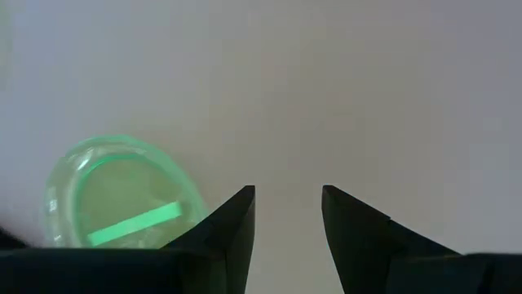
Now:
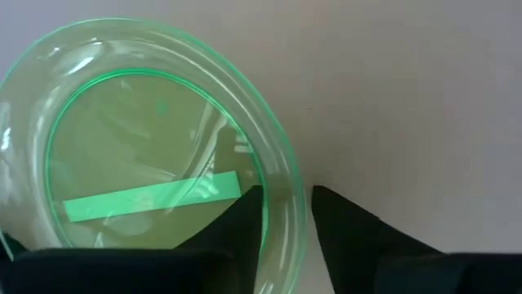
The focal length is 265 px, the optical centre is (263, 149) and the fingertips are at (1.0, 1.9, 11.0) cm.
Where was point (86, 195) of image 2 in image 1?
[99, 231]
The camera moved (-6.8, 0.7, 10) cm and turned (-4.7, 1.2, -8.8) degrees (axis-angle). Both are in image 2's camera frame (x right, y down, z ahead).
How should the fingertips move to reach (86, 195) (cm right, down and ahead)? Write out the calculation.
Match in image 1: (99, 231)
Lens distortion: small
Corrected for the turn = (99, 231) rotated by (4.7, -1.2, 8.8) degrees = (85, 183)
Parallax in y = 183 - 195 = -12 px
Pixels from centre = 183 - 149 = 34 px
Depth = (focal length × move down - pixels from centre × move ahead) / parallax = (265 × 0.7 - 34 × 10) / (-12) = (185.5 - 340) / (-12) = -154.5 / (-12) = 12.9 cm
Right of the camera ≈ -8.8 cm
Down from the camera ≈ 2.2 cm
Offset = (right, down, depth) - fingertips = (-8.8, 2.2, 12.9) - (1.0, 1.9, 11.0) = (-9.8, 0.3, 1.9) cm
Between the fingers? no
